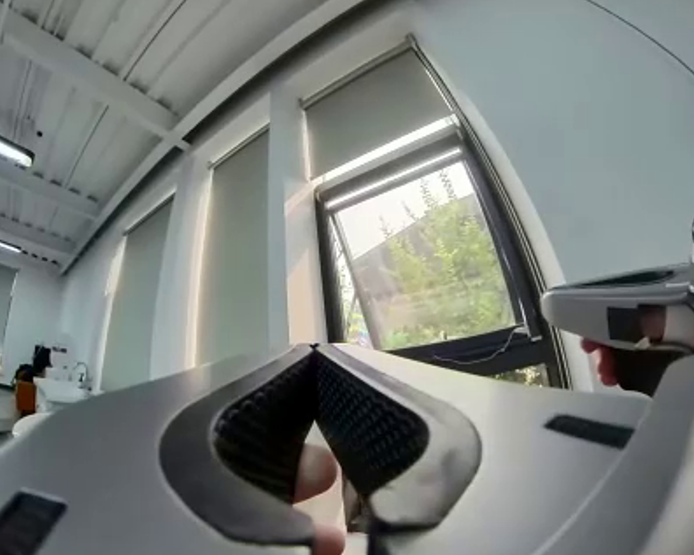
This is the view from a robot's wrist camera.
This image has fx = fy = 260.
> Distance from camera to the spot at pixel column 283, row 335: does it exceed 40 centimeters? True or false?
True.
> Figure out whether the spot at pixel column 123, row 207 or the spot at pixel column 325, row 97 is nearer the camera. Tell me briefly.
I'd say the spot at pixel column 325, row 97.
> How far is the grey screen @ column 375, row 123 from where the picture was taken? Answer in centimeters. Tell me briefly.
The depth is 105.1 centimeters.
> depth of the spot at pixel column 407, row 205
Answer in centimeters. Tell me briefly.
Maybe 118.8 centimeters.
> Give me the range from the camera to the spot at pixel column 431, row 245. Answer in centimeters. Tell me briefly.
The spot at pixel column 431, row 245 sits about 114.8 centimeters away.
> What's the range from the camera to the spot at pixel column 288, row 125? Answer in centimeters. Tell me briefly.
110.6 centimeters.
